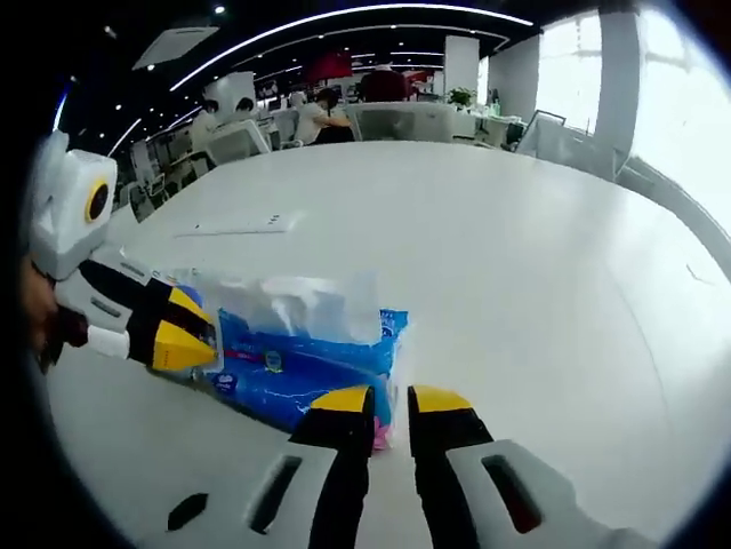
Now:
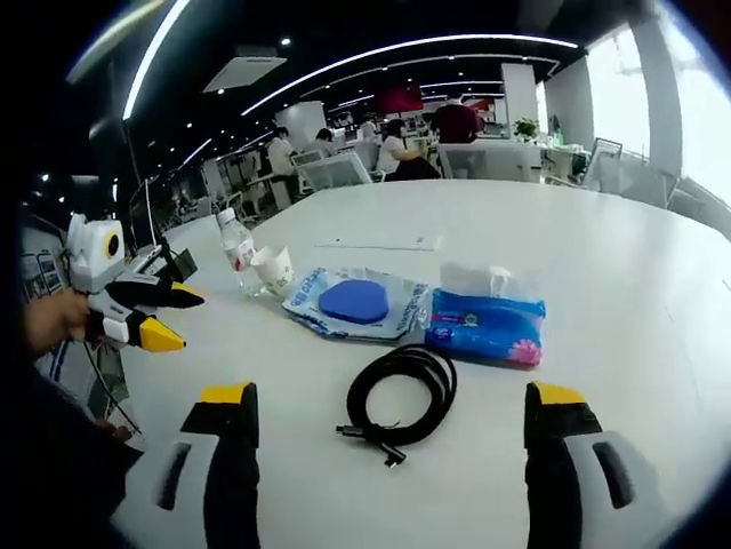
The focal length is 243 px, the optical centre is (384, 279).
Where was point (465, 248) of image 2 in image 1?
[329, 226]
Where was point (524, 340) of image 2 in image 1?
hidden
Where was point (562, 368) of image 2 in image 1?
hidden
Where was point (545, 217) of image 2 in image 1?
[462, 182]
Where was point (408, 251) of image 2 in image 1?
[257, 234]
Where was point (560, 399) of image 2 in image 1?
on the gripper
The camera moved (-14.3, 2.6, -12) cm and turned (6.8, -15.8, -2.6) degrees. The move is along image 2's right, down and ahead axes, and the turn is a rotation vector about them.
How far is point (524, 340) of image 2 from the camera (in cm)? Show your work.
In image 1: hidden, so can't triangulate
Estimated depth ≈ 23.3 cm
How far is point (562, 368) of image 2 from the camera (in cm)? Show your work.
In image 1: hidden, so can't triangulate
Estimated depth ≈ 21.3 cm
